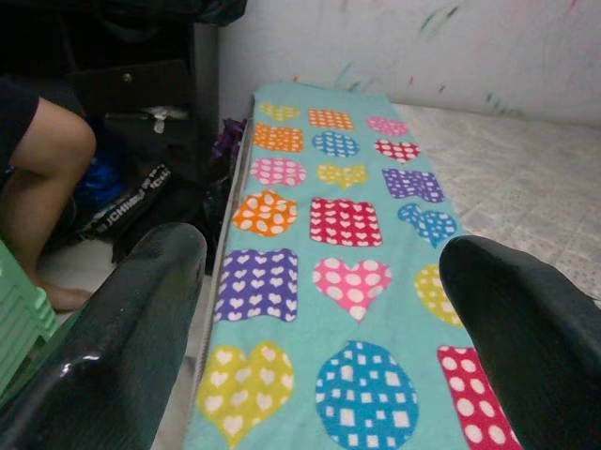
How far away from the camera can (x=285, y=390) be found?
449 millimetres

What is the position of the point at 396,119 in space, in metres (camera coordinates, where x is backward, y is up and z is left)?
(-1.242, 0.338, -0.296)

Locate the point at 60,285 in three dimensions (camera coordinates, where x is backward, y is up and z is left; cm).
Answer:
(-102.6, -16.8, 66.2)

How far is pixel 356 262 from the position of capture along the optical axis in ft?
2.145

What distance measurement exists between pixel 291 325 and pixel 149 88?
0.774 m

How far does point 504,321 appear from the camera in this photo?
7.6 cm

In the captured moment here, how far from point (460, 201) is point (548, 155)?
54.0 centimetres

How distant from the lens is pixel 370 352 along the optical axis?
20.12 inches

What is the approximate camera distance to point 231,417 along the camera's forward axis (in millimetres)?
413

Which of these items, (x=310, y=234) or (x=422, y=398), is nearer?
(x=422, y=398)

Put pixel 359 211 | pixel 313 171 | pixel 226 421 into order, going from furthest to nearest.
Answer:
pixel 313 171 → pixel 359 211 → pixel 226 421

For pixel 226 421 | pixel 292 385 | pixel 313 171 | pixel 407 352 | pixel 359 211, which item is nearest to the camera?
pixel 226 421

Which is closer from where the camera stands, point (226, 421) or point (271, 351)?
point (226, 421)

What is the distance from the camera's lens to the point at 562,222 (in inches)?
34.30

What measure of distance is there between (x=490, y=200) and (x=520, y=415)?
36.82 inches

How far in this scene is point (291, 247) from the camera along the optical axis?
65.9cm

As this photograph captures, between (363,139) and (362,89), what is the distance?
406 mm

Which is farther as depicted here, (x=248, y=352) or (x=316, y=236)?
(x=316, y=236)

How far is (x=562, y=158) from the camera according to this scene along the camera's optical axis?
3.924ft

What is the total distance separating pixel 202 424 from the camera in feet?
1.342

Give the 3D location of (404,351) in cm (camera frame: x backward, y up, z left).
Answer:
(-52.1, -17.5, -13.5)

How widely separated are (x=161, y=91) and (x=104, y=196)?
434 mm

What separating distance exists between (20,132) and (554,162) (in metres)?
1.360
